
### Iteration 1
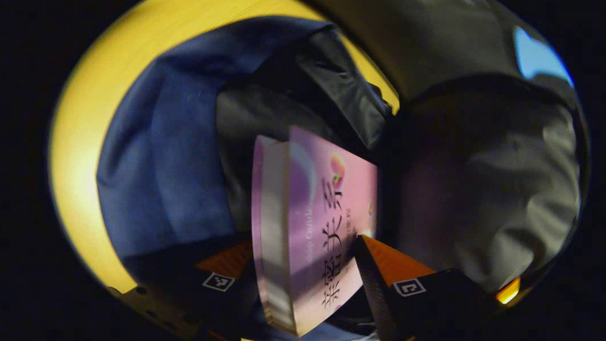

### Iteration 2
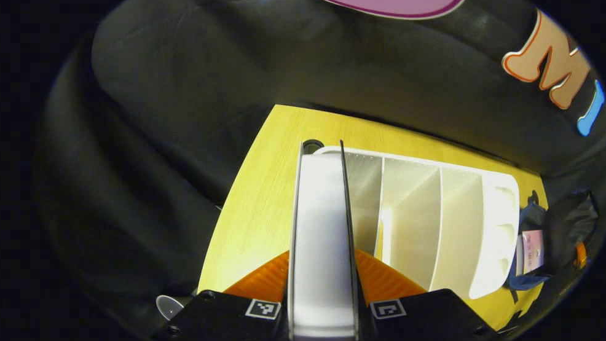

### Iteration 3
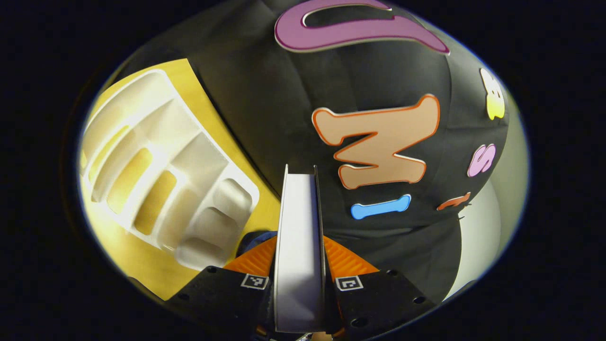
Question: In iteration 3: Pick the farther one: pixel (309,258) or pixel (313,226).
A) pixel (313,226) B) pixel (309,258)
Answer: A

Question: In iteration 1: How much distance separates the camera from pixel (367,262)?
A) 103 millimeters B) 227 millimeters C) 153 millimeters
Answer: A

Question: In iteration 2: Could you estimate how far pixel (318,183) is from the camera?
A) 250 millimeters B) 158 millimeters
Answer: B

